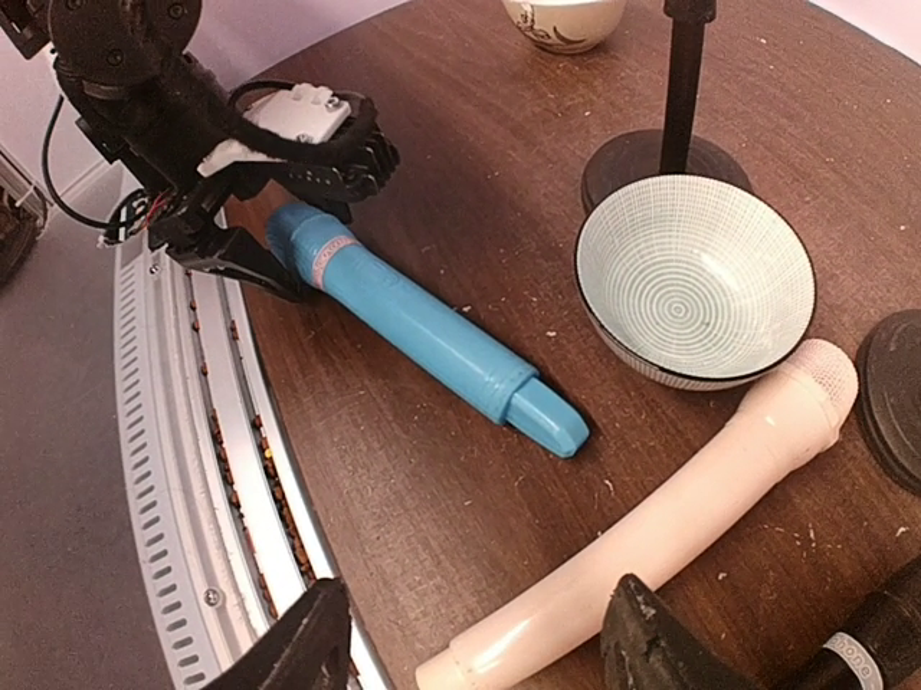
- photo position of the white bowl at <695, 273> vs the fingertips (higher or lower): Higher
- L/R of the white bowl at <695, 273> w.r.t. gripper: Right
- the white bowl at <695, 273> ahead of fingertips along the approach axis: 0.160 m
